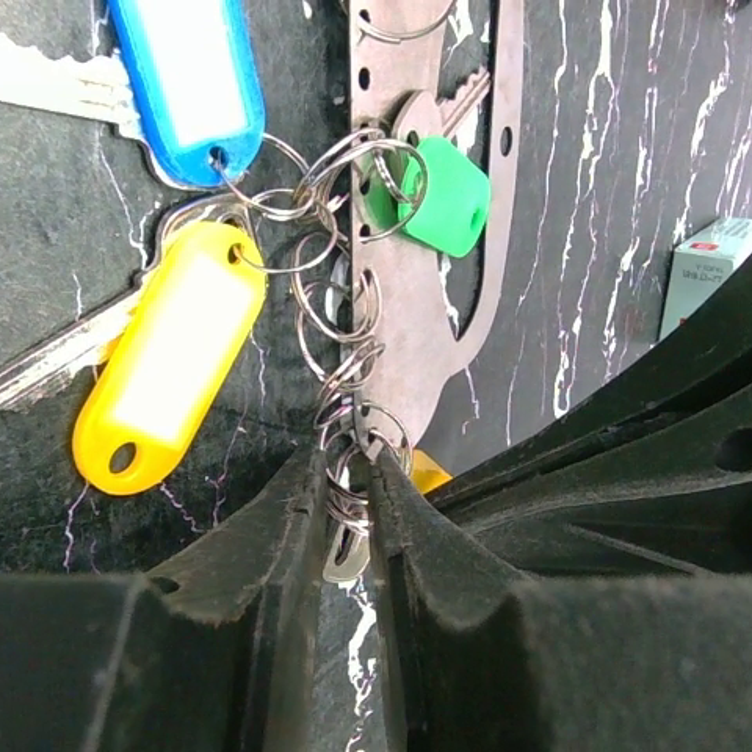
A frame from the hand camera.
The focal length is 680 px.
To swap the green key at (447, 226) and the blue-tagged key at (174, 93), which way should someone at the camera slide the blue-tagged key at (174, 93), left or right?
Answer:
right
Suppose the blue key at (184, 38) moved straight down the image without any sideways drift. Would it end up in the right half of the frame?
Answer:
no
If this photo were rotated 180 degrees, would the yellow-tagged key at (202, 298) end up right of centre?
Answer:
yes
If the items were listed from top to bottom as they appear in the image, would the yellow-tagged key at (202, 298) come after the blue-tagged key at (174, 93)?
Answer:
yes
Were the blue-tagged key at (174, 93) swapped with the green key at (447, 226), would the blue-tagged key at (174, 93) move toward the left side of the frame?
Answer:
no
